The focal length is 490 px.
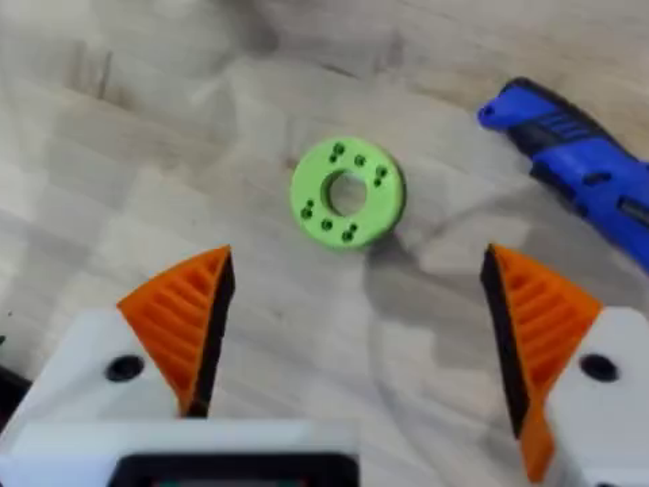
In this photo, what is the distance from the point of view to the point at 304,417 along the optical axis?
427mm

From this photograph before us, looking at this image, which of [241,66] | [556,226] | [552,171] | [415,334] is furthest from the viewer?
[241,66]

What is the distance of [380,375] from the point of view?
40.5 cm

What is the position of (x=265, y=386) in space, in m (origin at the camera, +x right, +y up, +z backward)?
(-0.051, -0.124, -0.436)

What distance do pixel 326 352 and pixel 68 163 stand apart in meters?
0.304

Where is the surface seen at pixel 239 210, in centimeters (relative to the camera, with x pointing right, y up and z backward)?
(-7.3, 2.9, -43.3)

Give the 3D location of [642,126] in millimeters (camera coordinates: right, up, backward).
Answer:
(227, 83, -340)

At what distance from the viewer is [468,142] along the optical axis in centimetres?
37.5

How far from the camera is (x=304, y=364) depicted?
42.4 cm

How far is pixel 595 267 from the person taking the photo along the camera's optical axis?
0.354 metres

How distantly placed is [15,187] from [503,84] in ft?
1.522

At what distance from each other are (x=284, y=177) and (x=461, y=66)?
0.548 feet

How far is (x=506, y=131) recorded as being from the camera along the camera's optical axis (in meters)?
0.344

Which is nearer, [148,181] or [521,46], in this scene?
[521,46]

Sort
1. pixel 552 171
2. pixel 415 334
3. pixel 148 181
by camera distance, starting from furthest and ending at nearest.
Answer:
pixel 148 181 → pixel 415 334 → pixel 552 171

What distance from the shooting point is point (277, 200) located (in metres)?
0.423

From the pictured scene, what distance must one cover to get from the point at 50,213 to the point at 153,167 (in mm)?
122

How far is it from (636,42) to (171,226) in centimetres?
39.8

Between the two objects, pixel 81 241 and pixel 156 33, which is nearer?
pixel 156 33

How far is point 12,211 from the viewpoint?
504 mm

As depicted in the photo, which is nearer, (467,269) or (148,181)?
(467,269)

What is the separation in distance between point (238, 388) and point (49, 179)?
0.894 ft

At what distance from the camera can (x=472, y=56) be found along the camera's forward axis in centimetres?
37.1
